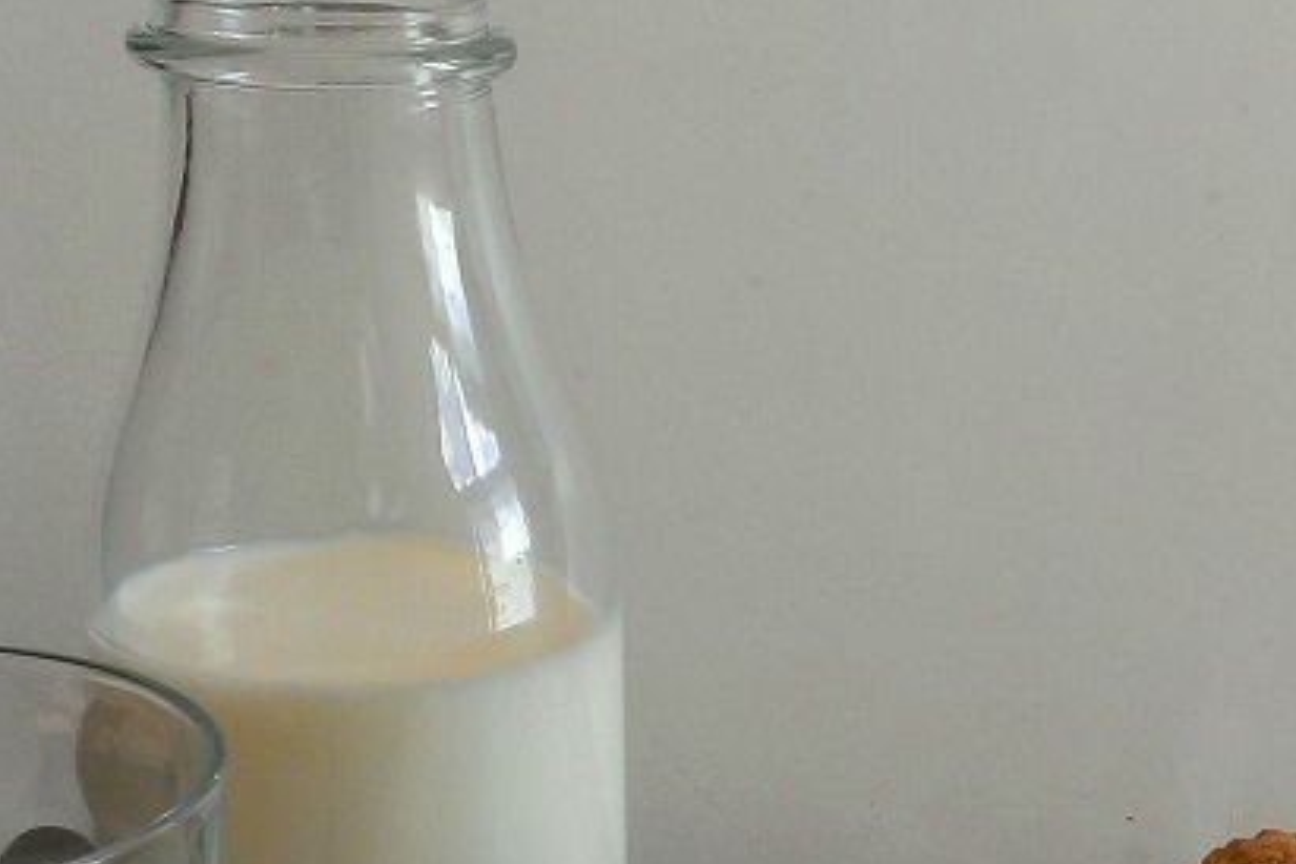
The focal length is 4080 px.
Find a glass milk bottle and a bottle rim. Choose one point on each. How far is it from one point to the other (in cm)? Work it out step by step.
Glass milk bottle: at (376, 600), depth ~ 55.4 cm
Bottle rim: at (320, 29), depth ~ 52.6 cm
Difference across the image ~ 7.2 cm
Depth difference = 55.4 - 52.6 = 2.8 cm
Straight-line distance = sqrt(difference across the image**2 + depth difference**2) = sqrt(7.2**2 + 2.8**2) = 7.7 cm
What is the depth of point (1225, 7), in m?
0.668
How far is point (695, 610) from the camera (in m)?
0.706
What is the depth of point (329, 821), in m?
0.545
